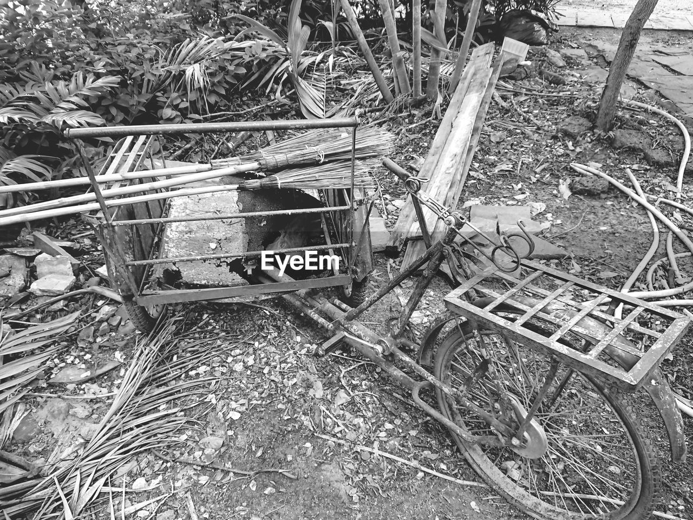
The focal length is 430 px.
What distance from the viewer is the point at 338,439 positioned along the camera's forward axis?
8.04 ft

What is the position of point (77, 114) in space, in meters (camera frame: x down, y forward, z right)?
(-1.21, 3.56, -2.22)

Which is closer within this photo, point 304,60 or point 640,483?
point 640,483

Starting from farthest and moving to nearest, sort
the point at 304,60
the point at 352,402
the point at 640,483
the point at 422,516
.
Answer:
the point at 304,60 > the point at 352,402 > the point at 422,516 > the point at 640,483

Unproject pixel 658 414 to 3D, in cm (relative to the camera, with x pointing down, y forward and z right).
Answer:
(88, 245, 178)

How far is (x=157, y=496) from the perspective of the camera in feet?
7.22

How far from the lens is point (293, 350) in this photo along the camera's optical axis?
9.69 ft

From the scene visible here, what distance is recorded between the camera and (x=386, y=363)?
2.53 metres

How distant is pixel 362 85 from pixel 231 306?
3543 mm

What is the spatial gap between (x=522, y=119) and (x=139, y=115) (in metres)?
4.31

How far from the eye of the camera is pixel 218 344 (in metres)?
2.98

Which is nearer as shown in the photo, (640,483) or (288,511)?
(640,483)

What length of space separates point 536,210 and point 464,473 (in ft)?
8.51

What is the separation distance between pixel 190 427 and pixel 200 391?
245 mm

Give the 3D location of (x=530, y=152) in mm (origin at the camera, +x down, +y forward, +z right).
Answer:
(-1150, 4602, 1967)

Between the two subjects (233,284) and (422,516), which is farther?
(233,284)

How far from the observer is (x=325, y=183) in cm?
242

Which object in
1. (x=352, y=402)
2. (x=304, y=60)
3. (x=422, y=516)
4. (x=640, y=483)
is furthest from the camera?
(x=304, y=60)

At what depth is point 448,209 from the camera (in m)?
2.04

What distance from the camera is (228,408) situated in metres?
2.60

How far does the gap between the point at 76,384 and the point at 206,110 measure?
3399 millimetres

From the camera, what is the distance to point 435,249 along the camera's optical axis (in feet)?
6.99

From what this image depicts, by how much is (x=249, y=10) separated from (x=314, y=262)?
4.53 meters
